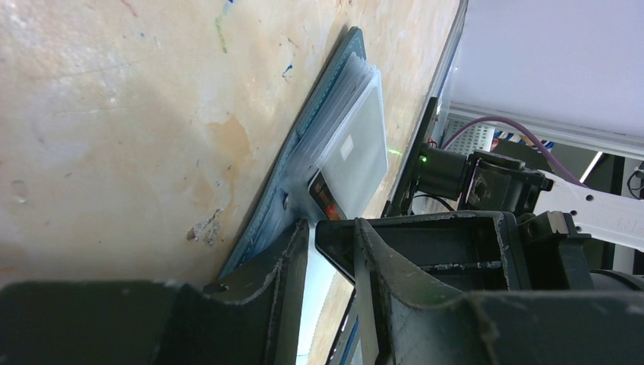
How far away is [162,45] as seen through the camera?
6.6cm

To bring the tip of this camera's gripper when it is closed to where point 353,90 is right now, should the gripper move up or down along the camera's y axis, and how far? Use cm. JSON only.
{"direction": "up", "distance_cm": 5.7}

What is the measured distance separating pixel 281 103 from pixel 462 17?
0.556 meters

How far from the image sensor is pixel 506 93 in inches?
27.05

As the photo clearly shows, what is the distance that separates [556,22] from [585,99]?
0.193 m

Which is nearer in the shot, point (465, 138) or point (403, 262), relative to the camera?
point (403, 262)

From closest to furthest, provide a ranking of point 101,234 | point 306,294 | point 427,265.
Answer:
point 101,234 < point 427,265 < point 306,294

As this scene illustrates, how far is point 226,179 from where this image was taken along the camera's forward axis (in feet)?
0.317

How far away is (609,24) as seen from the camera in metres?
0.495

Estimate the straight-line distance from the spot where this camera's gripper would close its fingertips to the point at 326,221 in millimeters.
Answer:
3

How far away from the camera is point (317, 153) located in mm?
123

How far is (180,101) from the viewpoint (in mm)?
73

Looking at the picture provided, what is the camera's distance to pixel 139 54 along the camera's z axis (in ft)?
0.203

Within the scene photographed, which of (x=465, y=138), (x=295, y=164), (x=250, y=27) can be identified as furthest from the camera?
(x=465, y=138)

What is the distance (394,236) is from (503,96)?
68.5 cm

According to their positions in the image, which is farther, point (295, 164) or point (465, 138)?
point (465, 138)

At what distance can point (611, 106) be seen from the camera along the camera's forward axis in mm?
616

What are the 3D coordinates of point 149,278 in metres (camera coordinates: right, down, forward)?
(-0.044, 0.024, 0.080)

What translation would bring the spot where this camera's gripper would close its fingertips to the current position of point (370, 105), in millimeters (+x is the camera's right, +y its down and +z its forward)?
(20, -54, 0)

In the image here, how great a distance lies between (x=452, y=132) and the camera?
79.9 cm

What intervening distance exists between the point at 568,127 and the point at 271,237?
2.596 feet

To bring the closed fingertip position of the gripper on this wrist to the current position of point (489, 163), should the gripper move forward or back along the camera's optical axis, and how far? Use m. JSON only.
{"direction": "forward", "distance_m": 0.233}

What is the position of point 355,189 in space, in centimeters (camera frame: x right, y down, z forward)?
(1.5, 0.4, 17.2)

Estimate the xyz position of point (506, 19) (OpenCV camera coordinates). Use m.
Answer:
(0.304, -0.276, 0.549)

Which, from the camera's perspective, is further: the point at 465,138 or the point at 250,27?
the point at 465,138

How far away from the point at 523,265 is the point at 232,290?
0.394 feet
